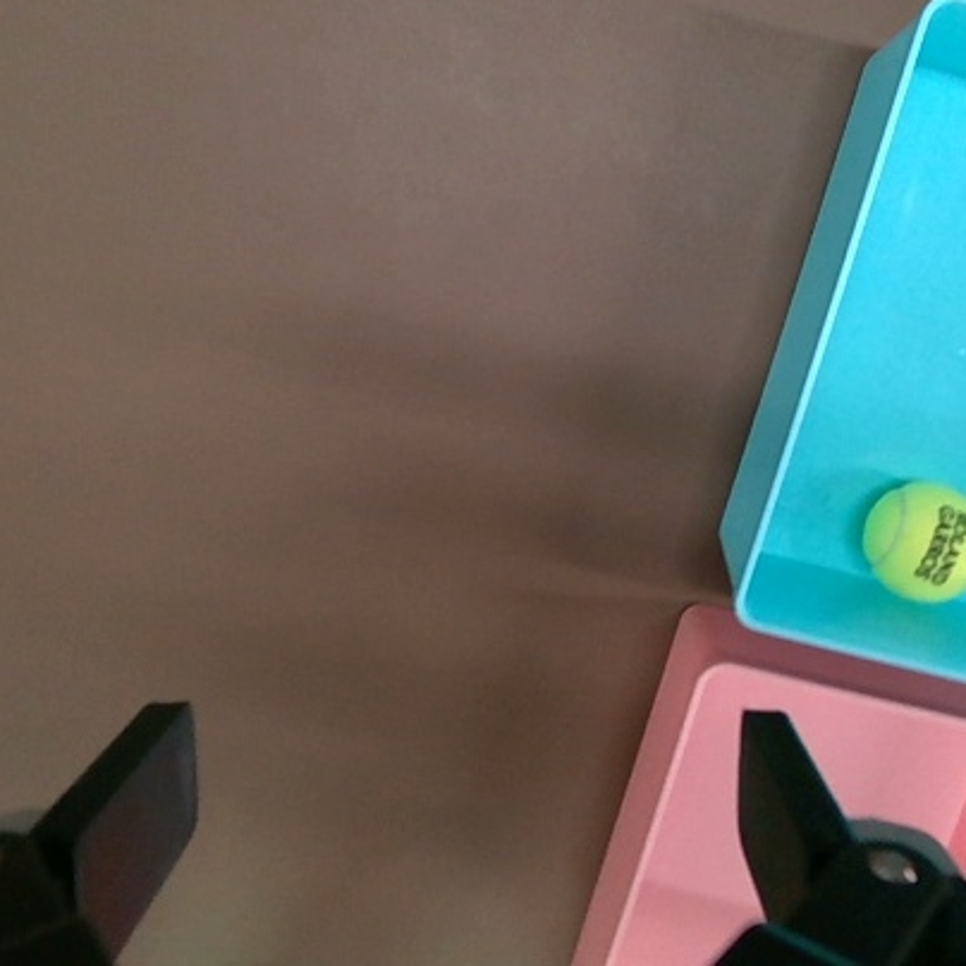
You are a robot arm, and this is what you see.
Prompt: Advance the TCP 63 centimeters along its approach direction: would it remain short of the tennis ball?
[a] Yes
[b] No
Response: b

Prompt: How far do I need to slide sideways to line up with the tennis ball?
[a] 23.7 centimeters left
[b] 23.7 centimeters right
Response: b

